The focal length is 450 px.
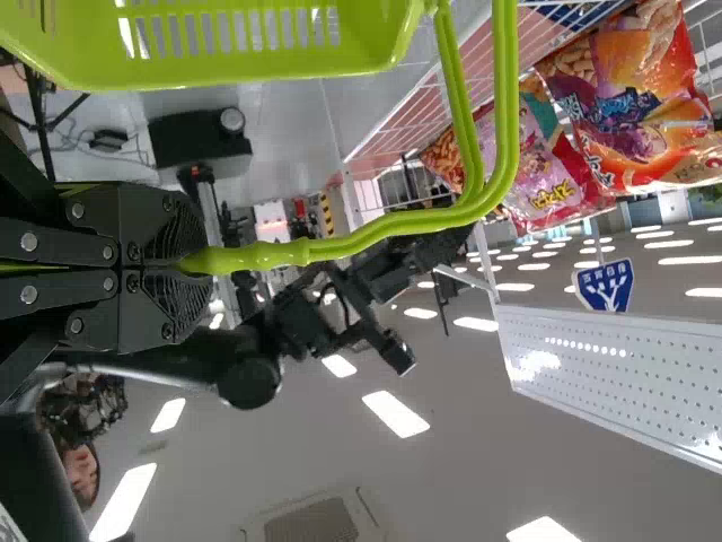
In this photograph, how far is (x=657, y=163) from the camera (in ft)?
1.53

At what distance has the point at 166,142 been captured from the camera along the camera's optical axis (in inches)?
102.73

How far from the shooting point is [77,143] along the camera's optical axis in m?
2.76

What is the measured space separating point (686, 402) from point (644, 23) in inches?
17.48

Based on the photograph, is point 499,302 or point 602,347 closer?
point 602,347

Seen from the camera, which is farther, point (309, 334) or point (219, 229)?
point (219, 229)

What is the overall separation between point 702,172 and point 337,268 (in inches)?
15.70

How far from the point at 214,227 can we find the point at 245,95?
2.752 feet

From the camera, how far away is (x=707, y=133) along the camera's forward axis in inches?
16.58

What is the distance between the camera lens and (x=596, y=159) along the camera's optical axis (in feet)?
1.69

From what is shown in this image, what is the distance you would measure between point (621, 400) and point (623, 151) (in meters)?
0.38

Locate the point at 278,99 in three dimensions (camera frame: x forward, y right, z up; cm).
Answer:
(281.8, -52.4, 106.3)

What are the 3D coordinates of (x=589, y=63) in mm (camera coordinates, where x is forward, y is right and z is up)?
(458, 239, 212)

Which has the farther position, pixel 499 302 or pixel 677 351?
pixel 499 302

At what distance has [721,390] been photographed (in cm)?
50.2

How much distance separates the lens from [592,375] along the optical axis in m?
0.69

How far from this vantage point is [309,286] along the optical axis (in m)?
0.55
